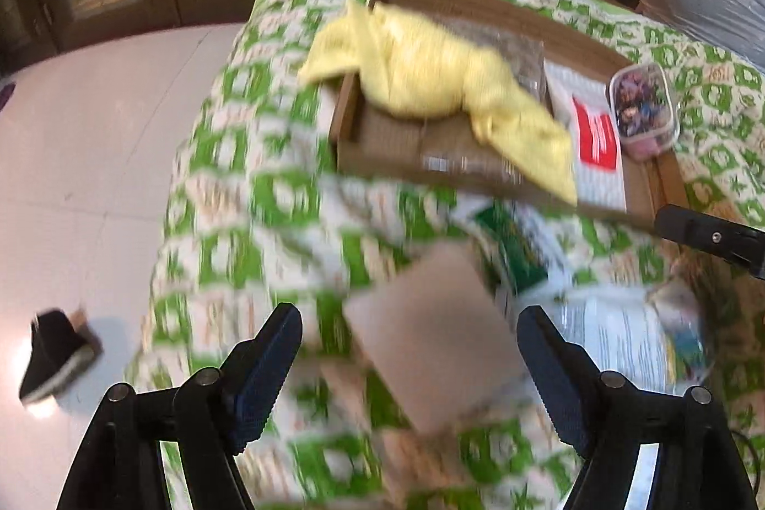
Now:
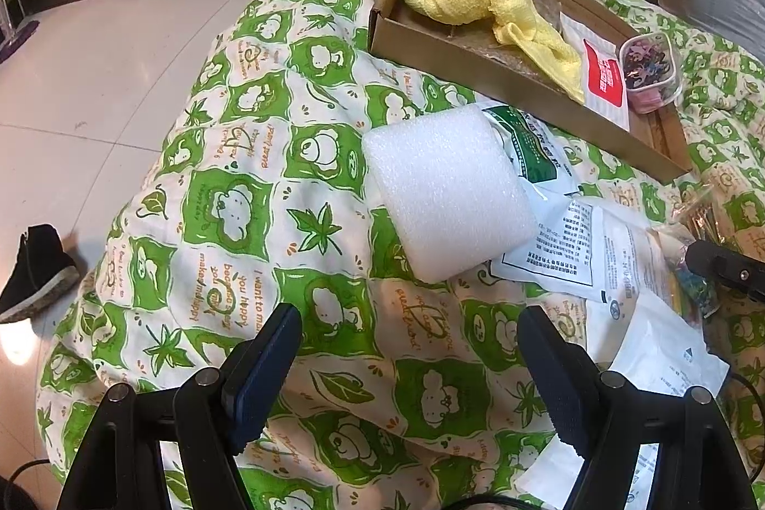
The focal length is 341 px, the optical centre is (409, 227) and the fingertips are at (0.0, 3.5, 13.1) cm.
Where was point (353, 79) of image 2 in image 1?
[322, 224]
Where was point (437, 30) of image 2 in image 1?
[408, 126]
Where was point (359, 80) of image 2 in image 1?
[329, 224]
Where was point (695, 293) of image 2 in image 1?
[691, 358]
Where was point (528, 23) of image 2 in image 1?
[509, 113]
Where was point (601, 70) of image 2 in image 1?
[592, 133]
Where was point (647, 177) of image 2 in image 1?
[644, 237]
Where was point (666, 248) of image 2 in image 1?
[663, 316]
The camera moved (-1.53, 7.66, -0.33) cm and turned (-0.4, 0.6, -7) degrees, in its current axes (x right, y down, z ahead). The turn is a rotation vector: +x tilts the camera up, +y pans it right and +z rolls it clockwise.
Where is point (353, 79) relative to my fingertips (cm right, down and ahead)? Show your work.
Same point in image 1: (322, 224)
Lens distortion: too large to triangulate
Estimated depth ≈ 18.4 cm
Right of the camera ≈ -3.3 cm
Down from the camera ≈ -8.6 cm
Offset = (right, down, depth) − fingertips = (-3.3, -8.6, 18.4) − (0.0, 3.5, 13.1) = (-3.3, -12.1, 5.3) cm
Between the fingers? no
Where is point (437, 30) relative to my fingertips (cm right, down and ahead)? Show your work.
Same point in image 1: (408, 126)
Lens distortion: too large to triangulate
Estimated depth ≈ 22.6 cm
Right of the camera ≈ 2.1 cm
Down from the camera ≈ -14.8 cm
Offset = (right, down, depth) − fingertips = (2.1, -14.8, 22.6) − (0.0, 3.5, 13.1) = (2.1, -18.3, 9.5) cm
Between the fingers? no
